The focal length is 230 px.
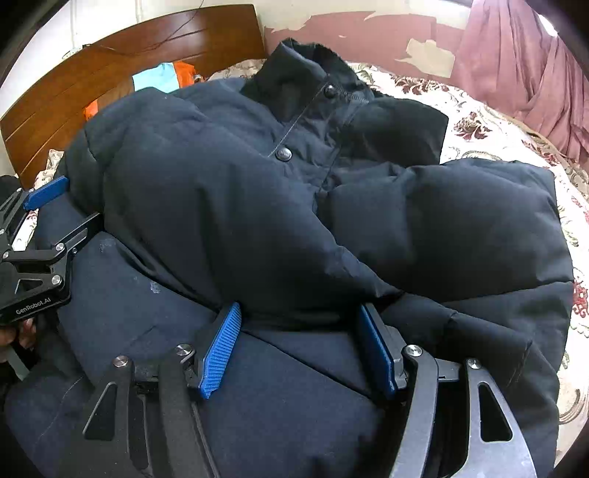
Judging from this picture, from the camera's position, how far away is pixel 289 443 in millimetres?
53

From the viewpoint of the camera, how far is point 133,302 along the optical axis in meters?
0.086

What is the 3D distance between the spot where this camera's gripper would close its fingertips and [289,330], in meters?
0.024

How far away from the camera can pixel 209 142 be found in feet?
0.350

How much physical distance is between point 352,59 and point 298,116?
99.1 cm

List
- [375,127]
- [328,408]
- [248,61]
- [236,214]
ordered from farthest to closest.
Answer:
[248,61]
[375,127]
[236,214]
[328,408]

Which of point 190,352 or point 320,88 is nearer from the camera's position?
point 190,352

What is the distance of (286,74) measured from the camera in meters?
0.196

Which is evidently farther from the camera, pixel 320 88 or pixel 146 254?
pixel 320 88

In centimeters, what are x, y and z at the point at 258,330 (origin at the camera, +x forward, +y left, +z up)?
(10.4, 1.7, -4.0)

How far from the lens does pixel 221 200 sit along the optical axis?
0.098m

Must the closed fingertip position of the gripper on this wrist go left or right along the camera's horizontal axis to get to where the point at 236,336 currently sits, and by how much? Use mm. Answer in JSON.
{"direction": "left", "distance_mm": 29}

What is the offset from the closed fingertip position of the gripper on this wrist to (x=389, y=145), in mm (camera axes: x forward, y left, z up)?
(55, -88, 134)

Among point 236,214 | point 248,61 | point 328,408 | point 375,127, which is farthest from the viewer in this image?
point 248,61

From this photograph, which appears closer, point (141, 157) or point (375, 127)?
point (141, 157)

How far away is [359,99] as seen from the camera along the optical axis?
0.204 m

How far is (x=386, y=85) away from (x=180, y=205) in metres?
0.707

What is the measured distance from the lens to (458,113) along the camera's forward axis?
374mm

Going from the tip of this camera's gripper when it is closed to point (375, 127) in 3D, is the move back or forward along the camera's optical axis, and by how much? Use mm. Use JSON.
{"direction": "forward", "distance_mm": 57}

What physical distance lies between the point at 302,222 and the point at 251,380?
70 millimetres

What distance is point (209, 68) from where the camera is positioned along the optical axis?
790mm

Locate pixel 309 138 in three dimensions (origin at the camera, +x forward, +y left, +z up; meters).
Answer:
(0.193, -0.014, 0.103)

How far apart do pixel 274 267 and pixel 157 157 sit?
3.45 inches

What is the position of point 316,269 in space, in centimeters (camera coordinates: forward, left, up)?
(9.7, -0.9, -0.9)

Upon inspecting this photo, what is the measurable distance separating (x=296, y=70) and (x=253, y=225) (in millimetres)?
210

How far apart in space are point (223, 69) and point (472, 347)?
130.8 cm

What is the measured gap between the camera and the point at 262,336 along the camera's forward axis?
0.101 meters
